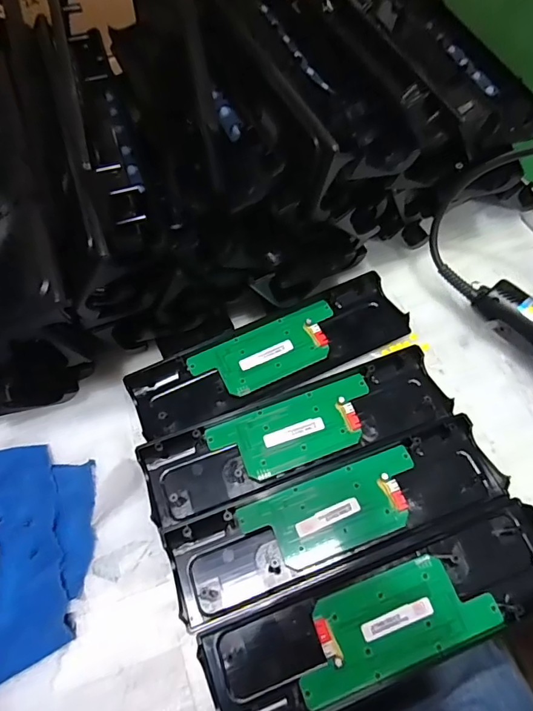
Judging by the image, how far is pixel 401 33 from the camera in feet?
1.476

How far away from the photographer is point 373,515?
33.8cm

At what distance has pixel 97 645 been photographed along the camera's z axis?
12.32 inches

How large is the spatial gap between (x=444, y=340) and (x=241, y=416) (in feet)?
0.637

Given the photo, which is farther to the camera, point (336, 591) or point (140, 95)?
point (140, 95)

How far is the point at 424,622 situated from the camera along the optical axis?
30.6 centimetres

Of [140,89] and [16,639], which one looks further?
[140,89]

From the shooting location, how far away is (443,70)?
422mm

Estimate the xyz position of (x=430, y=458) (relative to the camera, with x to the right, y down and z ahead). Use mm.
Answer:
(127, 79, 360)

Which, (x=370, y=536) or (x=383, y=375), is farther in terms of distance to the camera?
(x=383, y=375)

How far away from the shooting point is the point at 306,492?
350mm

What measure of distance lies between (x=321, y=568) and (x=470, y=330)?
0.246 meters

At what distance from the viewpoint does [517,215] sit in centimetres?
49.8

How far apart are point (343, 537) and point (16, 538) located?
0.241 meters

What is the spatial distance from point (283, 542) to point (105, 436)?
16.9cm

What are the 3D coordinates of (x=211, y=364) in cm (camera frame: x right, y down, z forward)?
(-4.9, 0.8, 41.0)

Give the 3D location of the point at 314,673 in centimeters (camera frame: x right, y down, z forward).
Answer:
(3.1, 20.2, 29.6)

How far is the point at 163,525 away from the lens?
34.8 centimetres

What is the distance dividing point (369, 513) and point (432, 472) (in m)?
0.060

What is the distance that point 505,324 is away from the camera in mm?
385

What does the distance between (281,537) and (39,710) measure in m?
0.185
